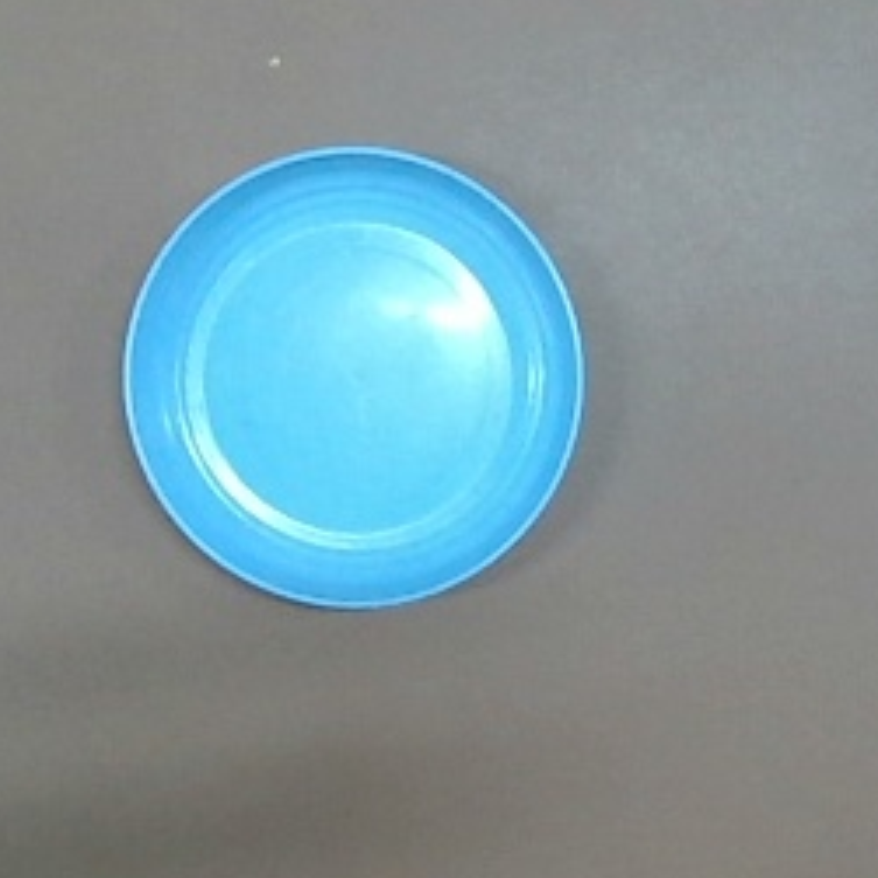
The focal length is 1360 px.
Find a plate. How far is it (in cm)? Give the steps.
Pixel: (355, 351)
Edges: (355, 148), (355, 606)
Apparent span = 606 - 148 = 458 px
Physical span ≈ 19.7 cm
Depth = focal length * physical span / apparent span = 1360 * 19.7 / 458 = 58.5 cm
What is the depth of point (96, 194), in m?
0.596
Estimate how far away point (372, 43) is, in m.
0.592
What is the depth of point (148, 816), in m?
0.613
